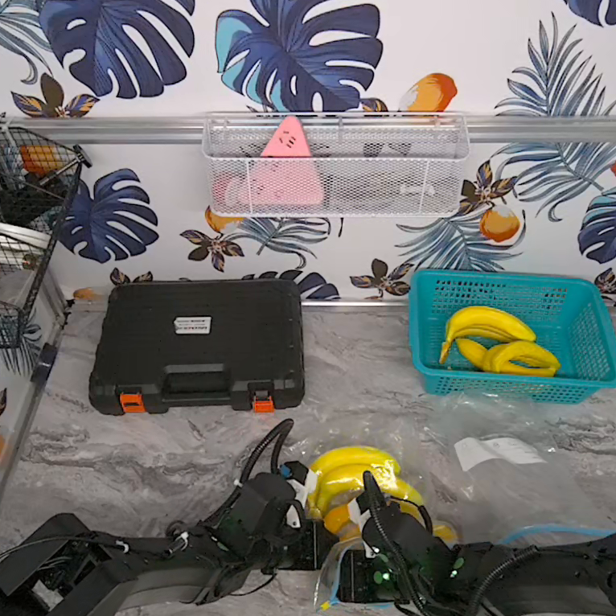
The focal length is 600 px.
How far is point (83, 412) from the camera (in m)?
1.075
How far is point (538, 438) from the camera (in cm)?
101.3
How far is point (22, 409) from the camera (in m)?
1.132
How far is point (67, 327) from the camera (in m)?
1.226
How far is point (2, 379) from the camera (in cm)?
107.0
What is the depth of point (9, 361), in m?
1.099
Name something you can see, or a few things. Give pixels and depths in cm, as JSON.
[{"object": "single yellow banana", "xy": [516, 356], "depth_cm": 105.4}, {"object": "yellow banana bunch in held bag", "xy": [482, 322], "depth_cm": 110.7}, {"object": "teal plastic basket", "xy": [568, 317], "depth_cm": 116.9}, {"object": "black plastic tool case", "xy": [205, 347], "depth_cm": 108.2}]
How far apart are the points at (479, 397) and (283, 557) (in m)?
0.460
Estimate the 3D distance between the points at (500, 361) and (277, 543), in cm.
51.8
